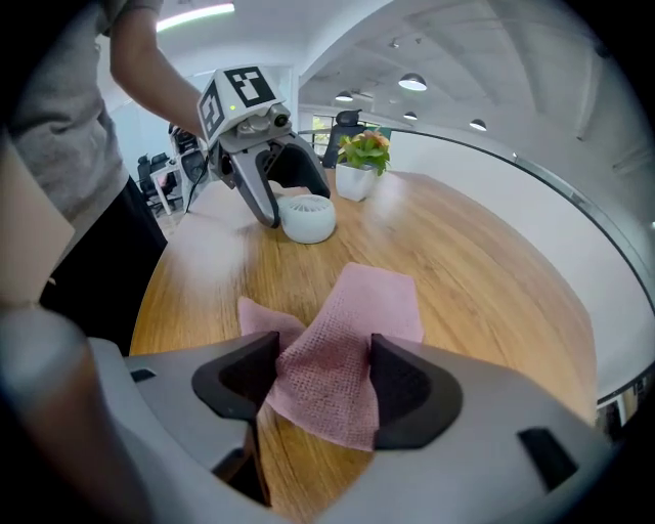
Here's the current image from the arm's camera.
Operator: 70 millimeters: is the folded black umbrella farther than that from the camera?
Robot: No folded black umbrella in view, so I can't say.
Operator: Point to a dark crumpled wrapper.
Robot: I can't answer that: there isn't a dark crumpled wrapper in the photo.
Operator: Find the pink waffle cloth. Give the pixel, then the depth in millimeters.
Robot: 374,298, 122 millimeters
